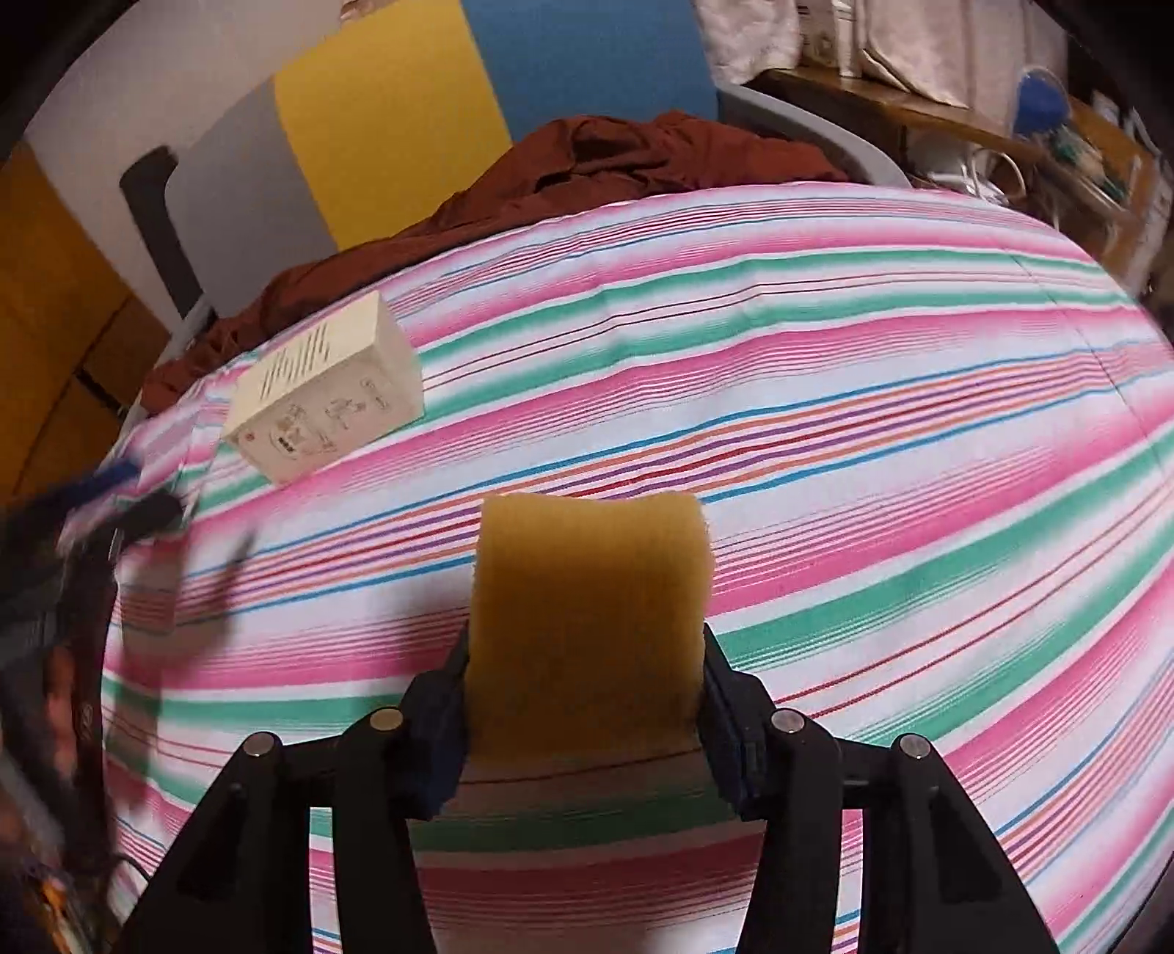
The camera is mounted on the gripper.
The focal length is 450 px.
### In terms of width, is the yellow sponge larger than 8.8 centimetres?
No.

### Locate the rust-red cloth @ (577, 164) first; is the cream cardboard box @ (340, 385) on its left or right side in the image?
Left.

### Image-space vertical direction needed to move the rust-red cloth @ (577, 164) onto the yellow sponge: up or down?
Down.

### Toward the yellow sponge: does the cream cardboard box @ (340, 385) go closer to the camera or farther from the camera?
Closer.

### On screen, is the cream cardboard box @ (340, 385) positioned down or up compared with the rust-red cloth @ (577, 164)?
Down.

### The cream cardboard box @ (340, 385) is where the yellow sponge has to end up. Which way does it move, left or right?
Left.

### The rust-red cloth @ (577, 164) stays put while the cream cardboard box @ (340, 385) is moved to it. Is that move closer to the camera or farther from the camera?
Farther.

